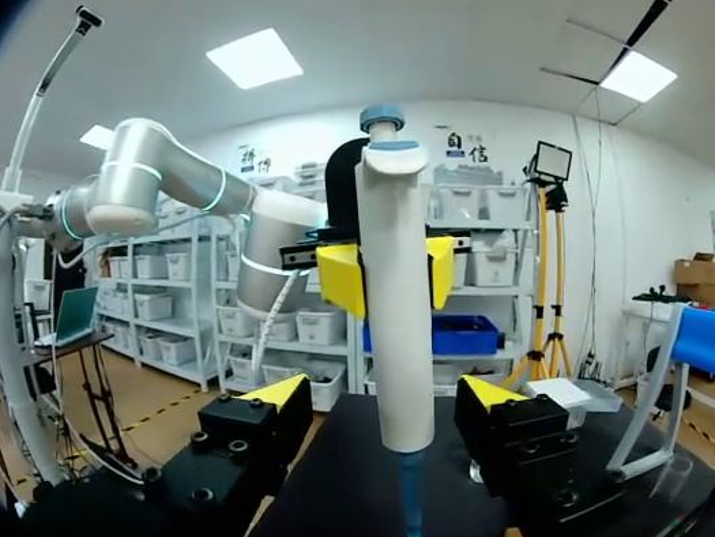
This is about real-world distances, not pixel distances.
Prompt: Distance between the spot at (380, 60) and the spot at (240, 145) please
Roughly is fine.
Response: 1.7 meters.

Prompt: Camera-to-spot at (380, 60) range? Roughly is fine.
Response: 1.8 meters.

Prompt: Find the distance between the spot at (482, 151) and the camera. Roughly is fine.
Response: 2.2 meters.

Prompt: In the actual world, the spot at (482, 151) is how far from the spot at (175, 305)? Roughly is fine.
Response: 3.5 meters.

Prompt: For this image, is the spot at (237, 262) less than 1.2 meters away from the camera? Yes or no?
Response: No.

